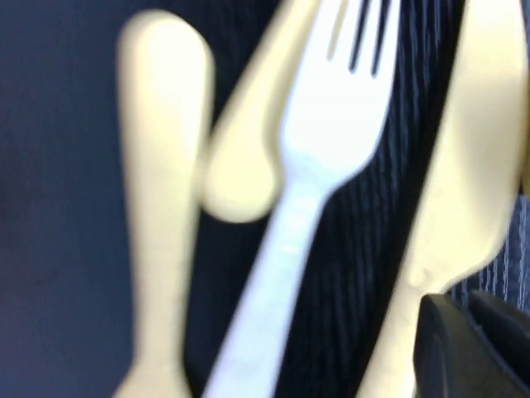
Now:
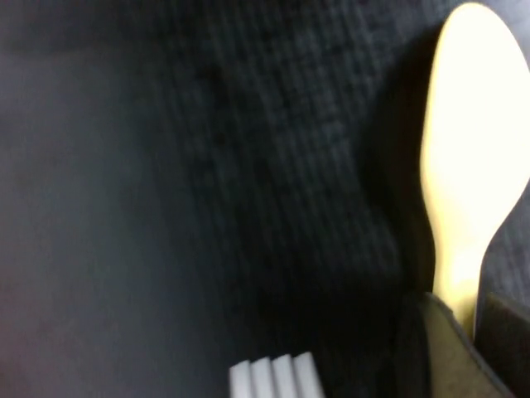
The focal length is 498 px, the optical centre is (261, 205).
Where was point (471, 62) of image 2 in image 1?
out of view
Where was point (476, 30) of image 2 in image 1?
out of view
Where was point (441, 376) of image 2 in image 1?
on the gripper
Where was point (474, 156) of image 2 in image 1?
out of view
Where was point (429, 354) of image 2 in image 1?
on the gripper
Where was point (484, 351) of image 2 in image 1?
on the gripper
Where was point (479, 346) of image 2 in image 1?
on the gripper
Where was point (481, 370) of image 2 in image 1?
on the gripper
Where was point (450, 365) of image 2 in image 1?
on the gripper
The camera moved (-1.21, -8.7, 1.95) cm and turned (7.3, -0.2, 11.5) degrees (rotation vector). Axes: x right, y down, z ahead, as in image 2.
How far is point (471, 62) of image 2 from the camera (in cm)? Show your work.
Same point in image 1: out of view, so can't triangulate
Depth ≈ 11.9 cm
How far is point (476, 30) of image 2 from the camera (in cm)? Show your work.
Same point in image 1: out of view, so can't triangulate
Depth ≈ 11.9 cm
